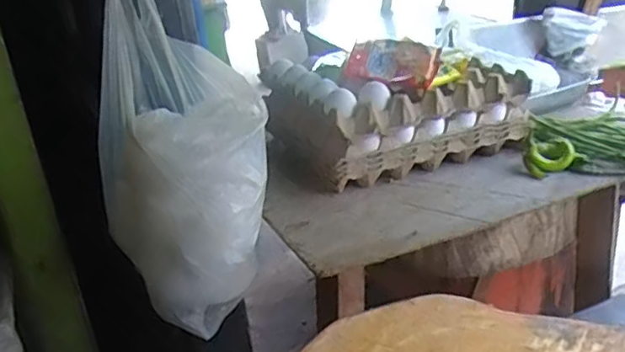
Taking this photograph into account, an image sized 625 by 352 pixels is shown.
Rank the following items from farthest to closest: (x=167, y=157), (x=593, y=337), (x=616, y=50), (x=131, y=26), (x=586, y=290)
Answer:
(x=616, y=50) > (x=586, y=290) > (x=131, y=26) > (x=167, y=157) > (x=593, y=337)

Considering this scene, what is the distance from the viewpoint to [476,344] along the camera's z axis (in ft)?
1.87

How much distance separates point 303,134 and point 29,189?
16.79 inches

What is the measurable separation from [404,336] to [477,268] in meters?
0.25

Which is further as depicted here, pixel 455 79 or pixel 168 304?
pixel 455 79

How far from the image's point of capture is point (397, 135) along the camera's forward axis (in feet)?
2.52

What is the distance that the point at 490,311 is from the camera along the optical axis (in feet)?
2.02

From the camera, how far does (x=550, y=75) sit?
3.304ft

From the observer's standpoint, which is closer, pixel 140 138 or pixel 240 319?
pixel 140 138

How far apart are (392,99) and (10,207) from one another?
58.2 centimetres

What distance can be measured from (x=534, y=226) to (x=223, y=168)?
16.21 inches

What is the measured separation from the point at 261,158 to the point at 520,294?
1.10 metres

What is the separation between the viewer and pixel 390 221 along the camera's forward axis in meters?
0.71

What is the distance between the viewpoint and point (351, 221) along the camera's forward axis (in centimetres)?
70.9

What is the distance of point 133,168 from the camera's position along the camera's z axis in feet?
2.27

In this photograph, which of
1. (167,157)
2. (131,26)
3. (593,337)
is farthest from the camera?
(131,26)

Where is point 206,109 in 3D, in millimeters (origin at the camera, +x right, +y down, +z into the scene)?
(-129, -82, 747)

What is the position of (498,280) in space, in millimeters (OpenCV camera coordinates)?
(460, 258, 1513)

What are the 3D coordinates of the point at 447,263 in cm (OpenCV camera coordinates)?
(17.6, 11.3, 79.2)

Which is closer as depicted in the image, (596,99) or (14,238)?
(14,238)

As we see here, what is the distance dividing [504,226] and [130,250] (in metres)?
0.47

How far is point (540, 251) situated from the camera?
2.662ft

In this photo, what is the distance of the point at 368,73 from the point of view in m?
0.81
